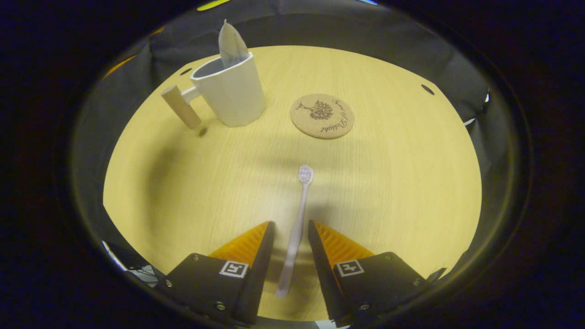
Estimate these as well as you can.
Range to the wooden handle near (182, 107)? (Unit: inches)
4.8
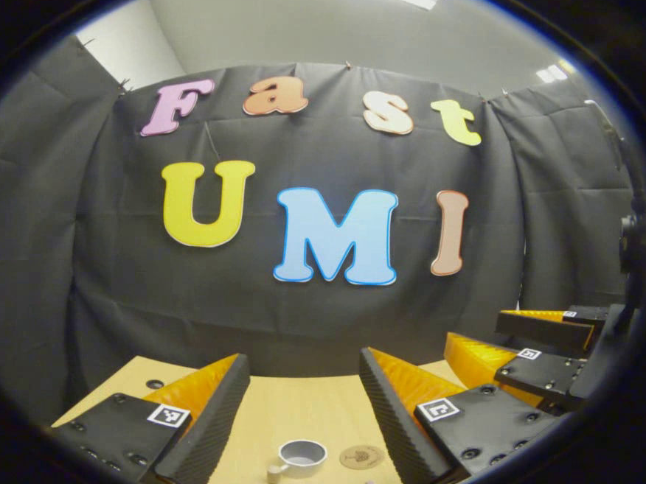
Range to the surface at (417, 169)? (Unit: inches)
30.1
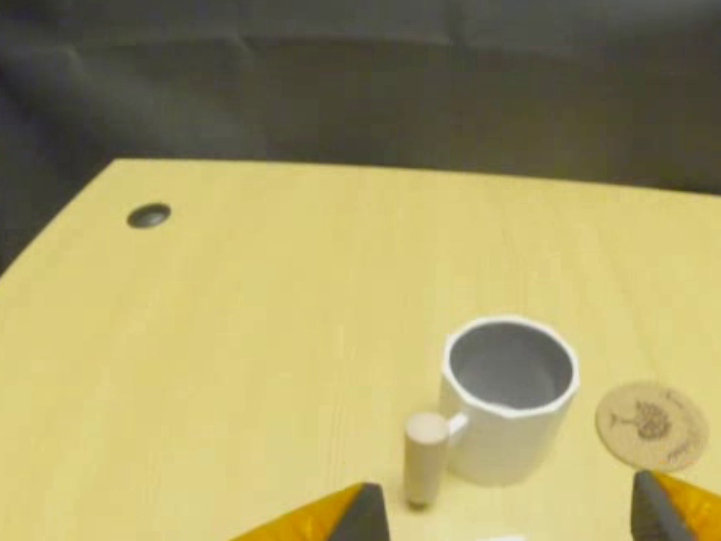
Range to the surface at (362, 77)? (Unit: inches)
27.5
